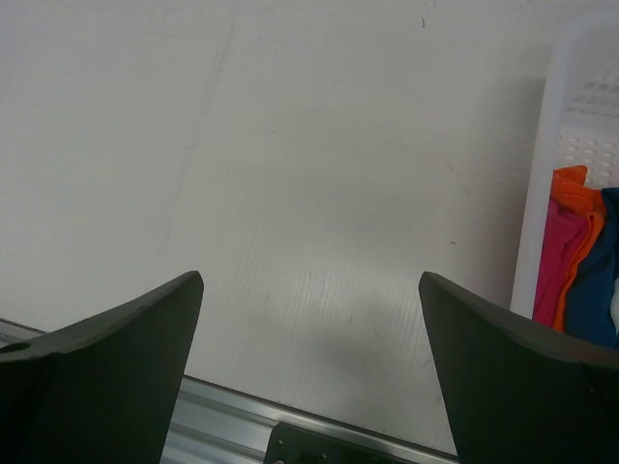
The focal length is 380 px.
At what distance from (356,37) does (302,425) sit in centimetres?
39.7

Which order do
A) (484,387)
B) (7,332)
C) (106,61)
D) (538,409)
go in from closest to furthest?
(538,409) → (484,387) → (7,332) → (106,61)

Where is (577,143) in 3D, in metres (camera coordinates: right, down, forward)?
(0.254, -0.089, 0.355)

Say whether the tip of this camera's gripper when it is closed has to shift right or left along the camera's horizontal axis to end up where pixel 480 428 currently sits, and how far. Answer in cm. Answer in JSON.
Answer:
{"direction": "right", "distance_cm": 4.5}

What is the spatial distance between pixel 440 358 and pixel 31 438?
0.361 feet

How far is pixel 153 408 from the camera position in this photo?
0.349 ft

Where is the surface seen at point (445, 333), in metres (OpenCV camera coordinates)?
(0.043, 0.031, 0.121)

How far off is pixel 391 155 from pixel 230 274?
199 millimetres

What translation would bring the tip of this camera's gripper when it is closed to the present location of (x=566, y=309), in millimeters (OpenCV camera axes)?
(175, 32, 105)

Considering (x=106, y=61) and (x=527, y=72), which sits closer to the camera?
(x=527, y=72)

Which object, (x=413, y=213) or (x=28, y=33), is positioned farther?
(x=28, y=33)

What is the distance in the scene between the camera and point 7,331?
391 mm

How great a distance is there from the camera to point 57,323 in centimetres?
38.7

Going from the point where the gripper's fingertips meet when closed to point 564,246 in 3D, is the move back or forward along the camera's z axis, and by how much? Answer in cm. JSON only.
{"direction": "forward", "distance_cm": 9.9}

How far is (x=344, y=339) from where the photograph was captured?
1.145 ft

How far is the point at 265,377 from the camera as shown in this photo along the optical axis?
352mm

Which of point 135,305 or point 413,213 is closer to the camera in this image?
point 135,305

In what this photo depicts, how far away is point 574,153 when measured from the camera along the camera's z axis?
0.354 metres

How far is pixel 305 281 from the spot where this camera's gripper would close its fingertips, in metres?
0.215

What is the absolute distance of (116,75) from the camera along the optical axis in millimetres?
434

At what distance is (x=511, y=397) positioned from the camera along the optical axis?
0.081m

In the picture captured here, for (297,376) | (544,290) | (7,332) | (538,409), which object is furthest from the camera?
(7,332)

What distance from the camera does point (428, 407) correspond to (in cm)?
32.9

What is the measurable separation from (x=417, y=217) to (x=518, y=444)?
29.5 cm

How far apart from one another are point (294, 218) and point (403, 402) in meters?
0.197

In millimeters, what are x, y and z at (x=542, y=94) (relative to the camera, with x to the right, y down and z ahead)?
(230, -142, 371)

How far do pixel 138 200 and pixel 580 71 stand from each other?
1.400 ft
